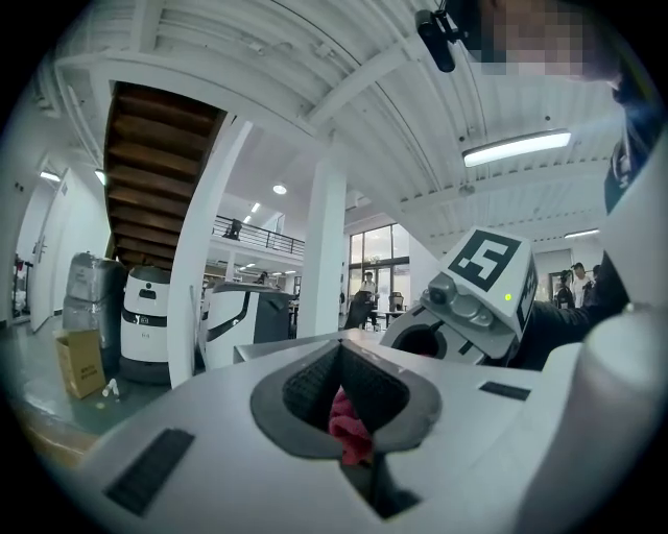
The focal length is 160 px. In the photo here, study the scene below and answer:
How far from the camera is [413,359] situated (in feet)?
0.238

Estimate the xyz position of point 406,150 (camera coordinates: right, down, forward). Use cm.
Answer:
(80.3, -131.4, 152.4)

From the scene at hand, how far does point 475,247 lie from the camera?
4.89 inches

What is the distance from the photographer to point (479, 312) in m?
0.107

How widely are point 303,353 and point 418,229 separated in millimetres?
3591

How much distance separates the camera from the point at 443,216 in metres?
2.829

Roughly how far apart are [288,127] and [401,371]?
1.688 m

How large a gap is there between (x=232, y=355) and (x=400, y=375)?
144.6cm

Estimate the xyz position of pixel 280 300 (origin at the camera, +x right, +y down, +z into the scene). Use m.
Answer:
(-0.510, 0.338, 1.332)

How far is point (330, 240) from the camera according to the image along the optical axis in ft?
3.956

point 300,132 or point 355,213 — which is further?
point 355,213

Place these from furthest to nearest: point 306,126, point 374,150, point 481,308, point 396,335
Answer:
1. point 374,150
2. point 306,126
3. point 396,335
4. point 481,308

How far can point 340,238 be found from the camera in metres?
1.293

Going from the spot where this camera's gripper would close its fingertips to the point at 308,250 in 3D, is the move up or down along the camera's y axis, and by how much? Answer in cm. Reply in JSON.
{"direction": "up", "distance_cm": 15.3}

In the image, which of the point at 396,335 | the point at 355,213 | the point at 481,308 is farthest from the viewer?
the point at 355,213

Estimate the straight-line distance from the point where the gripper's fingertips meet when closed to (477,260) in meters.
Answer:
0.132

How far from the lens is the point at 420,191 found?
221.0cm

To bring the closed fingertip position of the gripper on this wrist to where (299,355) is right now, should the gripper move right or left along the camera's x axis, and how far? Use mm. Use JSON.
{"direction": "left", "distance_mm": 31}

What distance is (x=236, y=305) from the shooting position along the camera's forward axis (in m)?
1.113

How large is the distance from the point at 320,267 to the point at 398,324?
0.966 m

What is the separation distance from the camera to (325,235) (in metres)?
1.178

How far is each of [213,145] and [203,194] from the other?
0.927m

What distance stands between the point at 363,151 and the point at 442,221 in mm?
2452

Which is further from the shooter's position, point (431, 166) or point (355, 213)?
point (355, 213)

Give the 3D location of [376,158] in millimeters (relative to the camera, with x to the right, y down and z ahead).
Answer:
(476, -1301, 1710)

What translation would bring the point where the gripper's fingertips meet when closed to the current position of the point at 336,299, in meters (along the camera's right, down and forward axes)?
(-0.016, 0.232, 1.082)

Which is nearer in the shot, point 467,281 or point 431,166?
point 467,281
